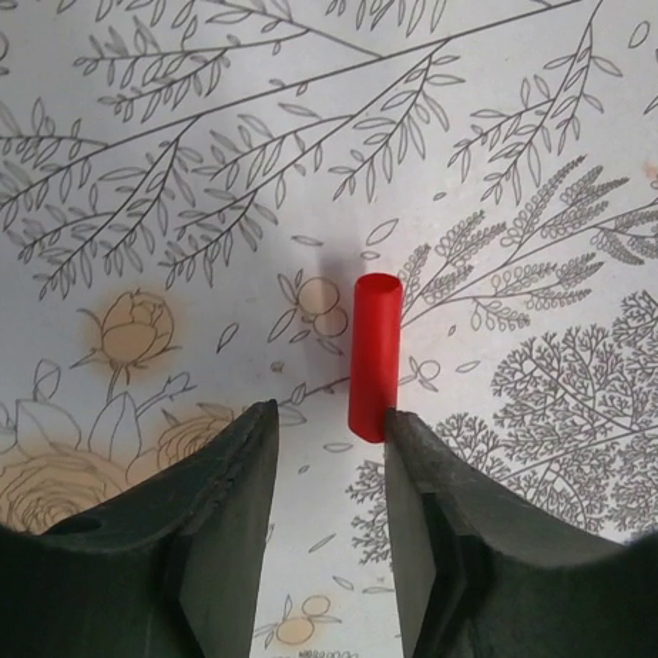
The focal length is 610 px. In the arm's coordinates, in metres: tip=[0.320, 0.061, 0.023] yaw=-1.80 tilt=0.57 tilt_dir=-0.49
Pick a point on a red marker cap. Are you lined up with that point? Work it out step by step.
Red marker cap: pixel (375, 356)
Spot straight below the gripper: (318, 403)
Offset right in the image ≈ 0.011 m
Offset up in the image ≈ 0.017 m
Image right, in the arm's axes = (cos(yaw), sin(yaw)) = (cos(-1.80), sin(-1.80)) = (-0.227, -0.974)
Image up, in the arm's axes = (-sin(yaw), cos(yaw)) = (0.974, -0.227)
Move = offset right · image right + offset up · image up = 0.011 · (-0.227, -0.974) + 0.017 · (0.974, -0.227) = (0.014, -0.015) m
New position = tip + move = (0.320, 0.061) + (0.014, -0.015) = (0.334, 0.046) m
Distance to move = √(0.014² + (-0.015)²) = 0.021 m
Lined up (within 0.02 m)? 0.021 ≥ 0.02, so no
